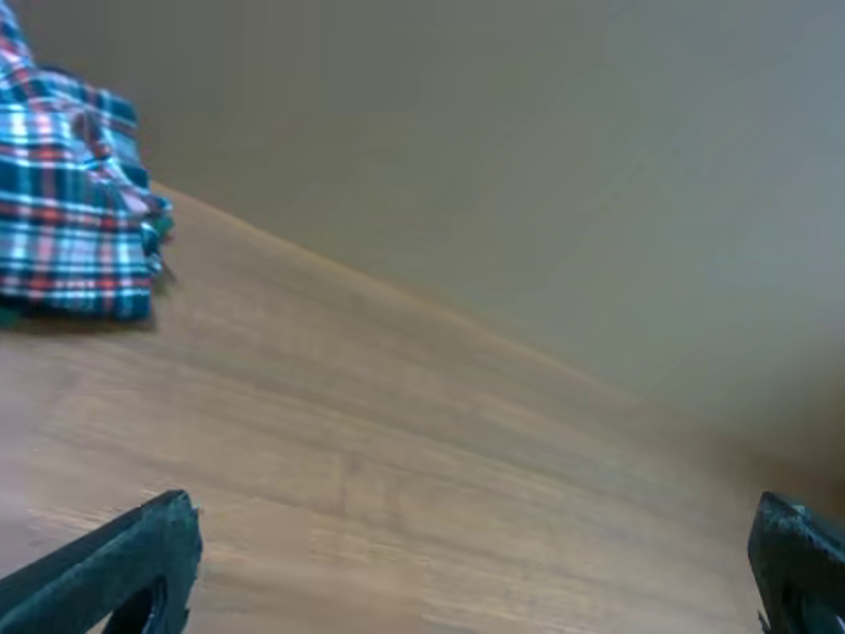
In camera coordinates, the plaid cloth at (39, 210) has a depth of 0.311 m.
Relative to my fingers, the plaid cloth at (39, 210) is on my left.
